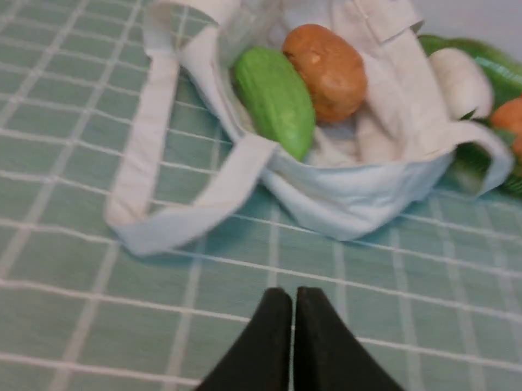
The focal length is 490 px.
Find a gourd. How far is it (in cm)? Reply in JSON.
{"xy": [275, 100], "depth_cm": 35.1}
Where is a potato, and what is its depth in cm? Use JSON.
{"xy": [328, 70], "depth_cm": 38.0}
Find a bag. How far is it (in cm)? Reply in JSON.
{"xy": [348, 189], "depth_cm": 31.6}
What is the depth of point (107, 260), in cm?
26.7
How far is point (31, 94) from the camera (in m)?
0.340
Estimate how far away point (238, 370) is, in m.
0.079
